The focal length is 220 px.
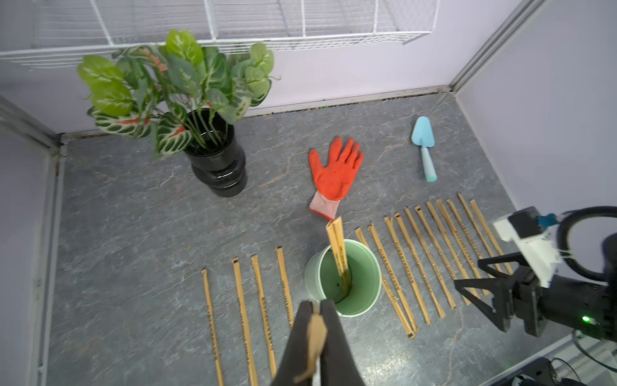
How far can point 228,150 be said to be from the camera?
364 millimetres

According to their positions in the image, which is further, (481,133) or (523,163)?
(481,133)

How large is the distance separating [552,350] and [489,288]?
43.8cm

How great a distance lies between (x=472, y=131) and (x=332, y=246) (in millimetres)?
665

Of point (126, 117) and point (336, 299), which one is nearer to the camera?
point (126, 117)

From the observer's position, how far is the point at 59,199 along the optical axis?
45.2 cm

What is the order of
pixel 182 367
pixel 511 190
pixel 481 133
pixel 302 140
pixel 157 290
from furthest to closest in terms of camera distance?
pixel 481 133 > pixel 511 190 > pixel 302 140 > pixel 157 290 > pixel 182 367

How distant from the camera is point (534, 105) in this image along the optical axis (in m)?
0.575

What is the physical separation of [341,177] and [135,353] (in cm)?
52.6

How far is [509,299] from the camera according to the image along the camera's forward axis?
10.99 inches

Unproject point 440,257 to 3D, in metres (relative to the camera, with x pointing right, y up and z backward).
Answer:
(0.321, -0.157, -0.539)

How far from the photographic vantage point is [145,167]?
0.503 metres

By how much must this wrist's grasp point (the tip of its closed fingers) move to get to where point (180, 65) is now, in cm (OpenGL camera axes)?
(-16.2, 19.5, -17.3)

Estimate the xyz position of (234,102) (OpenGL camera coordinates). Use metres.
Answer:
(-0.109, 0.117, -0.307)

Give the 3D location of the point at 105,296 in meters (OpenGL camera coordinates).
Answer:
(-0.388, -0.188, -0.408)

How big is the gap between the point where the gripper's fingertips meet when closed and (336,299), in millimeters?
404

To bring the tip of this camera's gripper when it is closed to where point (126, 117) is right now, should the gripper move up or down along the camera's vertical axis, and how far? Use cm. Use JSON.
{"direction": "up", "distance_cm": 13.8}

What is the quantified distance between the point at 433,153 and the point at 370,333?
49.3cm

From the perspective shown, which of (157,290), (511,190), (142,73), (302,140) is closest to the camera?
(142,73)

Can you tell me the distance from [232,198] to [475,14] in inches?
29.68

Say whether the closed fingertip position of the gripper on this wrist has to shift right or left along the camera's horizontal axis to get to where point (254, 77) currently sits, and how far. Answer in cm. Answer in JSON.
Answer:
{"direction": "left", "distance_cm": 8.0}

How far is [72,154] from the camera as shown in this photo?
0.487 meters

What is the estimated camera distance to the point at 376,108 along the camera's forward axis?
2.211 ft

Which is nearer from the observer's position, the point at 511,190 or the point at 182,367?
the point at 182,367

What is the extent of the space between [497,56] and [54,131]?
1.168 metres

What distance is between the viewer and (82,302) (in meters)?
0.400

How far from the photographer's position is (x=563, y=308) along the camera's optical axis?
25.1cm
